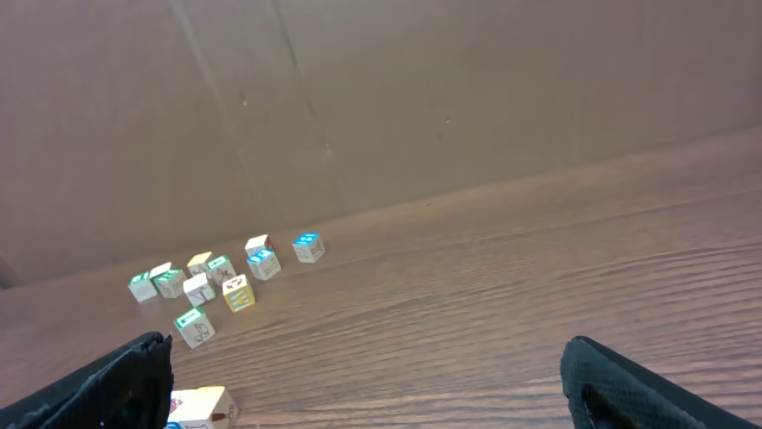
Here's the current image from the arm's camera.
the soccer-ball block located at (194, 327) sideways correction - 20.9 centimeters to the left
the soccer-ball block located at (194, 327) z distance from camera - 43.5 centimeters
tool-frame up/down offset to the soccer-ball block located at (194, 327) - 22.7 centimeters down
